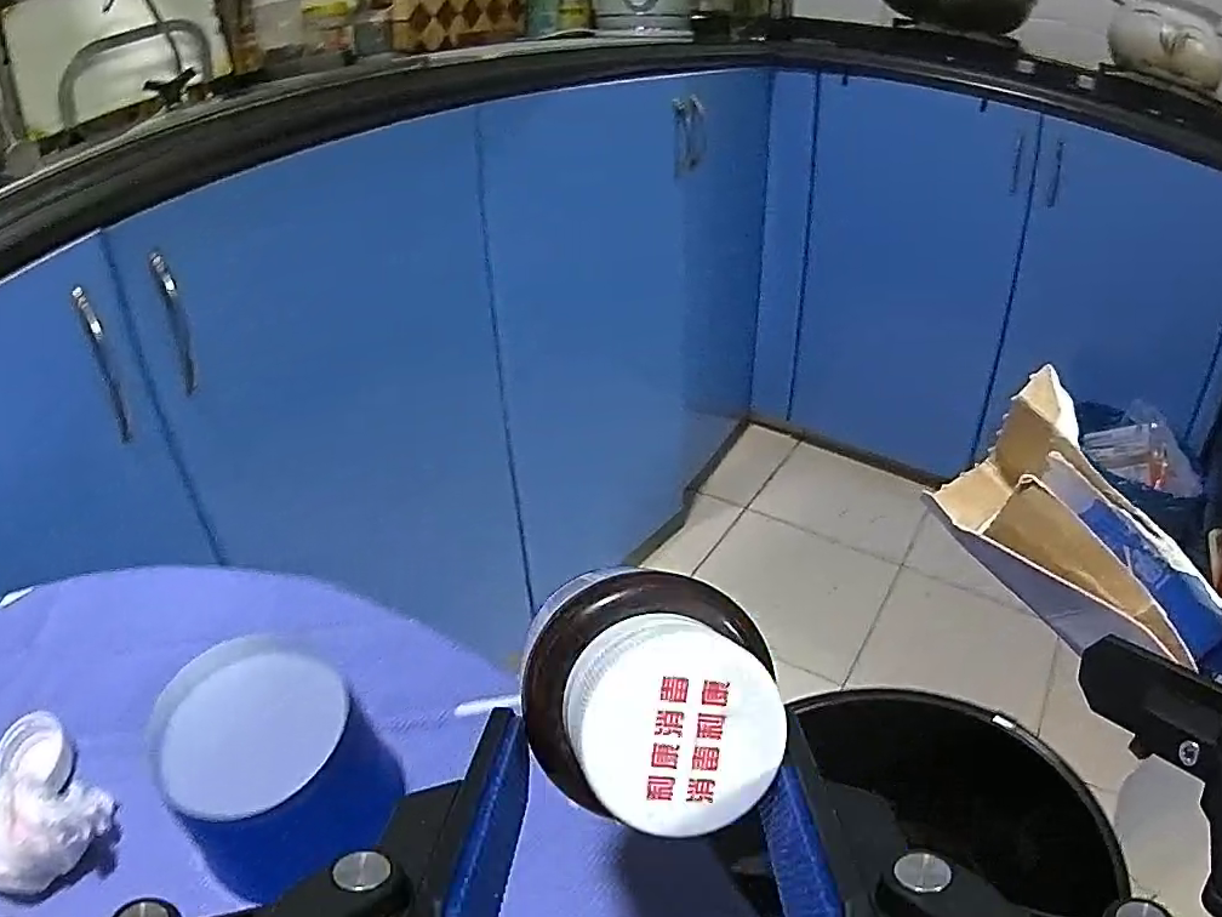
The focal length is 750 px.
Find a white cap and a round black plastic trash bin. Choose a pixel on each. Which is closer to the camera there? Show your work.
White cap: pixel (674, 721), depth ≈ 9.8 cm
Round black plastic trash bin: pixel (977, 792), depth ≈ 35.5 cm
Compare the depths: 9.8 < 35.5
Closer: white cap
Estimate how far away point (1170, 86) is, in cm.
85.5
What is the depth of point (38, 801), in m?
0.186
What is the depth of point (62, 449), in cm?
37.6
